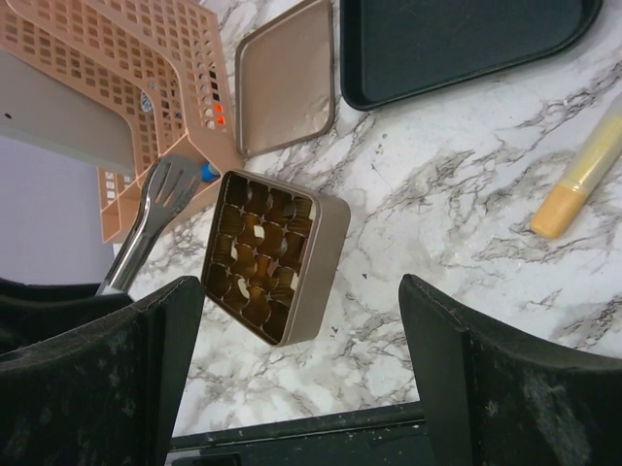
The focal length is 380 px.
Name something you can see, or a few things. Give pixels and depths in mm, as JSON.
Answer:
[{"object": "tin", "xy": [326, 252], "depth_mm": 433}]

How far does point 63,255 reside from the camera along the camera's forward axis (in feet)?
2.830

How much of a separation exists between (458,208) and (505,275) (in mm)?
75

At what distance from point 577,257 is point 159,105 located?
0.594 metres

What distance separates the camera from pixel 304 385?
0.485 m

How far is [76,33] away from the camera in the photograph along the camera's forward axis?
0.538 m

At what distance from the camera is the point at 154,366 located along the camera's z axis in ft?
0.343

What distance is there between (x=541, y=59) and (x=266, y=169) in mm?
353

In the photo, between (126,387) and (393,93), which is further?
(393,93)

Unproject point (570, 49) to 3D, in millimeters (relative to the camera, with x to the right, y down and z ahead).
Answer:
(209, -152, 308)

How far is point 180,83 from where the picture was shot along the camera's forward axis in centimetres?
54.4

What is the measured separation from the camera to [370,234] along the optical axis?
0.428 meters

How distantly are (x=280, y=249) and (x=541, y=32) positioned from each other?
34.0 centimetres

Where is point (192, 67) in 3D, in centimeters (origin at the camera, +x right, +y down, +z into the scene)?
(-18.5, -25.7, 57.6)

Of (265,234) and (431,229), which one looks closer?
(431,229)

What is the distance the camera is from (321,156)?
1.578ft

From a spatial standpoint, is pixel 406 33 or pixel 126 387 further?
pixel 406 33

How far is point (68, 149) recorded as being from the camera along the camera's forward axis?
0.551 metres
